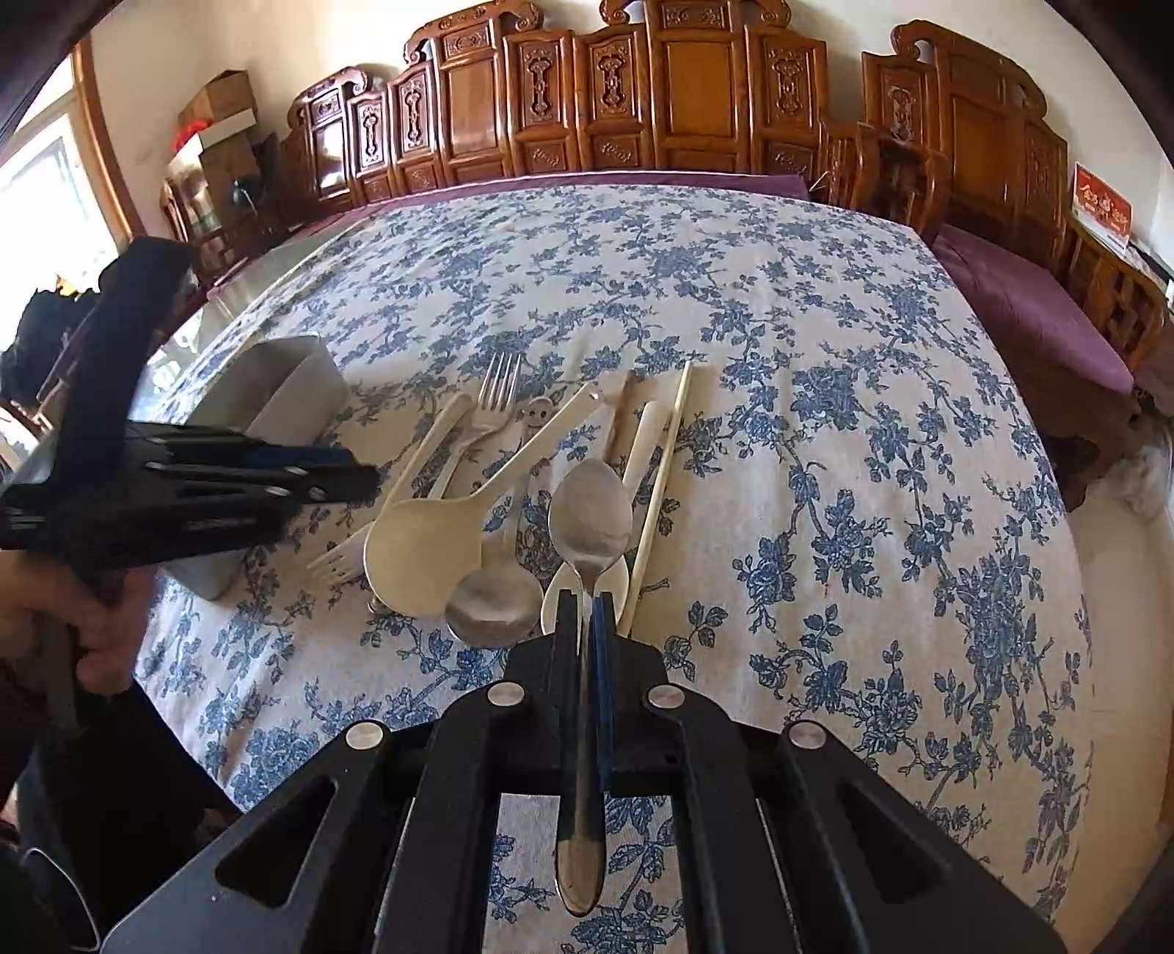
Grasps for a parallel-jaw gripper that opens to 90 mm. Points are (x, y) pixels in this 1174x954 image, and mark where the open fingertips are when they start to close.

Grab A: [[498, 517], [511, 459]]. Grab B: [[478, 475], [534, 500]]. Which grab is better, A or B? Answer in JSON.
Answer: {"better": "B", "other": "slips"}

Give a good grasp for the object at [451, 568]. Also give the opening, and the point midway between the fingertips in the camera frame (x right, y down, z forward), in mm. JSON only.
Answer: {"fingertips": [[486, 474], [528, 498]], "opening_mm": 32, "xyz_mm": [-41, -5, 238]}

